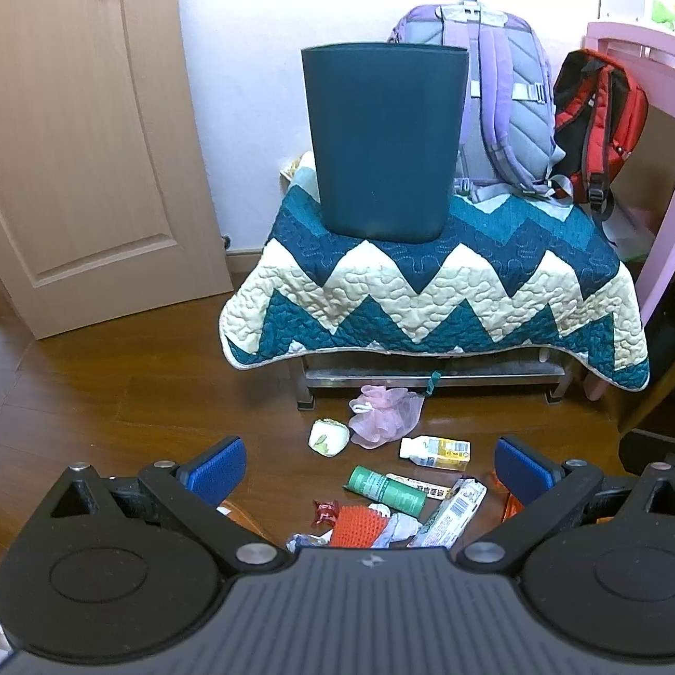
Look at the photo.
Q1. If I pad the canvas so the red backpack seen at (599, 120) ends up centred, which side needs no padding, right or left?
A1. left

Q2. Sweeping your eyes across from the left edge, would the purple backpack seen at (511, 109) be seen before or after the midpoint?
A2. after

